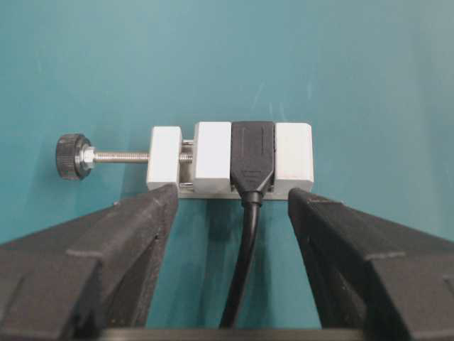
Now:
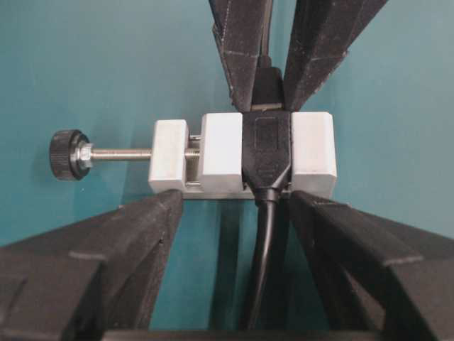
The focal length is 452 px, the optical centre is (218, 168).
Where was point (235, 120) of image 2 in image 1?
[224, 128]
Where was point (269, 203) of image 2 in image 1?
[254, 205]
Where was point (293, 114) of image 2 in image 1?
[276, 124]
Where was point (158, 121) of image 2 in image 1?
[155, 127]
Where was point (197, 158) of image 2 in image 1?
[190, 162]
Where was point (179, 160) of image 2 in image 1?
[173, 164]
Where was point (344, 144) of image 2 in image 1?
[322, 151]
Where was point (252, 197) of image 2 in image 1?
[239, 197]
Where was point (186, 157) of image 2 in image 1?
[180, 161]
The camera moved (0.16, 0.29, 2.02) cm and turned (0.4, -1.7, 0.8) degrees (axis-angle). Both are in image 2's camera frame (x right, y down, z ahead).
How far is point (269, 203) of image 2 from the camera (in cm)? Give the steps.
In image 1: (254, 205)
Lens distortion: small
With the camera's turn undone = (254, 205) rotated by (-0.4, 1.7, -0.8) degrees = (268, 208)
Parallax in y = 208 - 203 = 5 px, too small to triangulate
Depth by eye: about 17.1 cm
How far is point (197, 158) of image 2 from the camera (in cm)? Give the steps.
In image 1: (190, 162)
Lens distortion: small
With the camera's turn undone = (190, 162) rotated by (-0.4, 1.7, -0.8) degrees = (203, 165)
Parallax in y = 165 - 158 = 7 px, too small to triangulate
Depth by eye: about 18.0 cm
